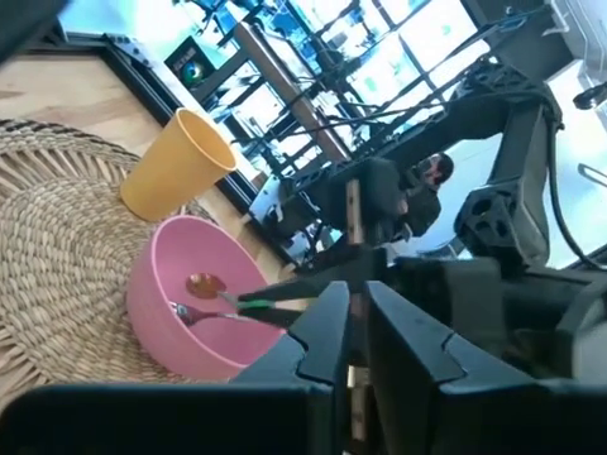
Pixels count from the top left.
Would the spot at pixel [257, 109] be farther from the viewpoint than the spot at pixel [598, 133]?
no

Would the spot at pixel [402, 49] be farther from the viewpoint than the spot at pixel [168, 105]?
yes

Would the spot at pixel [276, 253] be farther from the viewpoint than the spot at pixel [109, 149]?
yes

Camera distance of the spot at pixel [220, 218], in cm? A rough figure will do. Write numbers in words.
sixty centimetres

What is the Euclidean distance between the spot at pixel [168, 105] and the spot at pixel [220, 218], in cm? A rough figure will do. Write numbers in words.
twenty-one centimetres

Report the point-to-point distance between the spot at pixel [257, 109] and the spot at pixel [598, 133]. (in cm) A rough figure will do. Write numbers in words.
three hundred thirty-six centimetres

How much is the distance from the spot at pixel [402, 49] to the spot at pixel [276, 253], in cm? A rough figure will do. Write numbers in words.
three hundred seventy-eight centimetres

